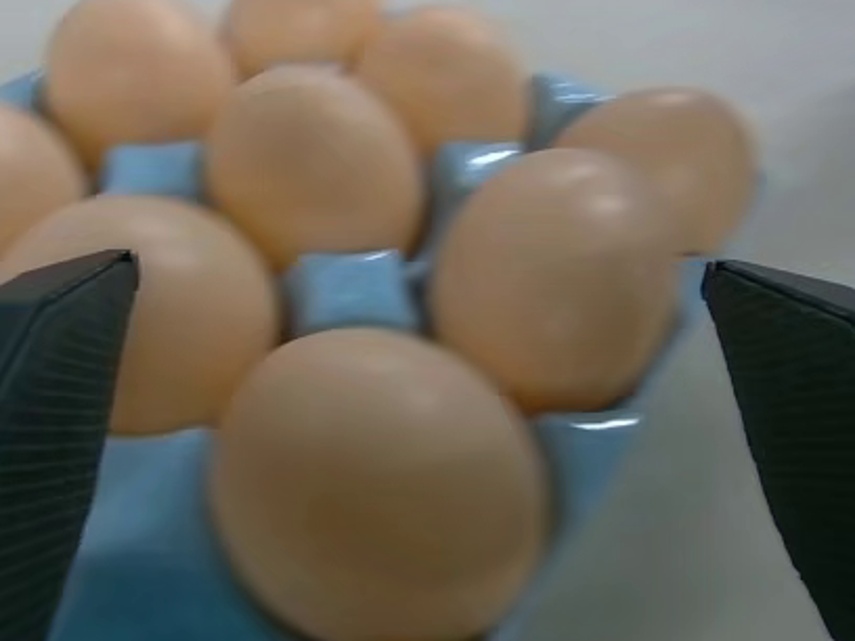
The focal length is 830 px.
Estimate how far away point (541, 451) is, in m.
0.113
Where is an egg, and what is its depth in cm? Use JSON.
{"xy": [378, 484], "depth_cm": 8.9}
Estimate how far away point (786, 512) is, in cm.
8.2
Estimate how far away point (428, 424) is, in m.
0.094
